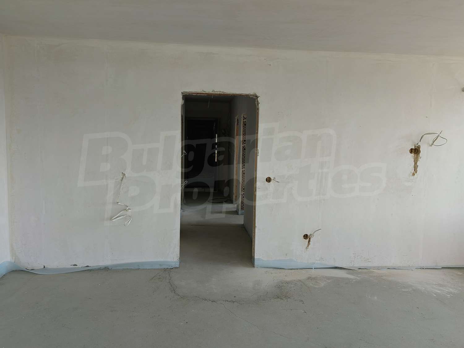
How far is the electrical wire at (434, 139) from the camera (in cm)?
447.0
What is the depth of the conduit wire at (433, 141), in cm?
447.0
